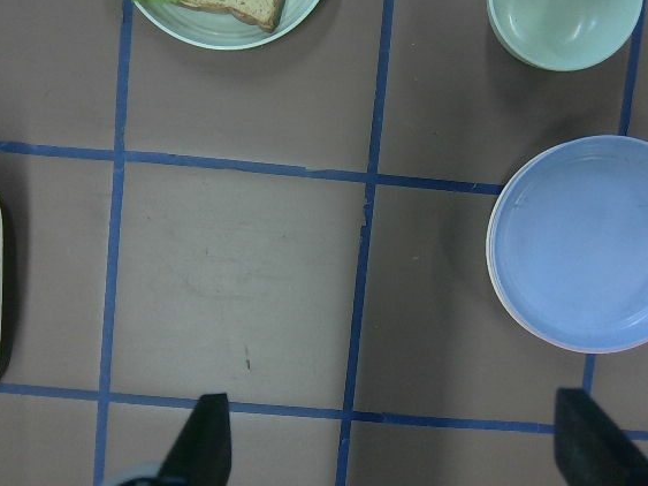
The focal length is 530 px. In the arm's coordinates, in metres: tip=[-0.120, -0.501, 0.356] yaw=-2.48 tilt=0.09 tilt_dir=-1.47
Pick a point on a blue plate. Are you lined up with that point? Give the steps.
Blue plate: at (595, 226)
Spot straight below the gripper: (346, 255)
Gap right in the picture ≈ 0.244 m
Gap up in the picture ≈ 0.023 m
Picture right, in the arm's axes = (cos(yaw), sin(yaw)) = (cos(-2.48), sin(-2.48)) = (-0.789, -0.614)
Picture up, in the arm's axes = (-sin(yaw), cos(yaw)) = (0.614, -0.789)
Move = gap right · picture right + gap up · picture up = 0.244 · (-0.789, -0.614) + 0.023 · (0.614, -0.789) = (-0.178, -0.168) m
Target = tip + move = (-0.120, -0.501) + (-0.178, -0.168) = (-0.298, -0.669) m
Length of the move = √((-0.178)² + (-0.168)²) = 0.245 m
Lined up (within 0.02 m)? 0.245 ≥ 0.02, so no
